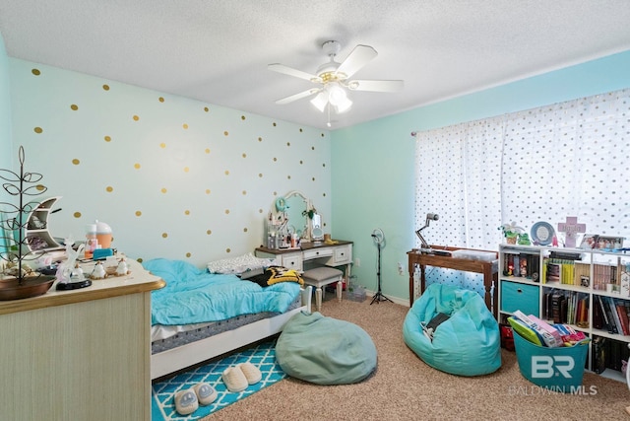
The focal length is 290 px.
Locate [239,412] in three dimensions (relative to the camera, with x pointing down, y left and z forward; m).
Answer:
(1.24, 0.46, 1.80)

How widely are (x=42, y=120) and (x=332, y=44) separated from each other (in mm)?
2421

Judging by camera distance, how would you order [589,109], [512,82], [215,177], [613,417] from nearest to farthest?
[613,417], [589,109], [512,82], [215,177]

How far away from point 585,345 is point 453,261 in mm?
1131

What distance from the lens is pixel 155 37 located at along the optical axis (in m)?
2.04

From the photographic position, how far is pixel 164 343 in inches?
77.9

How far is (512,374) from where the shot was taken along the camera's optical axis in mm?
2148

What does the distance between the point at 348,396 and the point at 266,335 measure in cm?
87

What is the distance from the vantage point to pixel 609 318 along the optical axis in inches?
84.4

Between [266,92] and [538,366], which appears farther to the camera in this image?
[266,92]

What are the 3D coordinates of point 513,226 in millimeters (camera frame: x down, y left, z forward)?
(145, -1828, 2703)

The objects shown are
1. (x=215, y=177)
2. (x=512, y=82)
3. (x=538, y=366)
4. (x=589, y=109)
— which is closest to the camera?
(x=538, y=366)

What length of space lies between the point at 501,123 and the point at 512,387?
7.46 ft

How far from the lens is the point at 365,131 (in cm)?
409

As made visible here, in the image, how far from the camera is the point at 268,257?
355 centimetres

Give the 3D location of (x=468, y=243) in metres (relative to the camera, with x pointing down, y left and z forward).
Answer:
(0.35, -1.64, 3.15)

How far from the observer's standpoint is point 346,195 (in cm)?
439

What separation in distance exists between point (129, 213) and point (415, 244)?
3.13m

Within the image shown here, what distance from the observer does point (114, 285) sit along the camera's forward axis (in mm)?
1136

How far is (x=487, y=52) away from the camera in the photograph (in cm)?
225

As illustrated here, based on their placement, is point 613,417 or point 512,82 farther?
point 512,82

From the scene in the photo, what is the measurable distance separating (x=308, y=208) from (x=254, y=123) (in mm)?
1378

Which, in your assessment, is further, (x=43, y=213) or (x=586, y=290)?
(x=586, y=290)
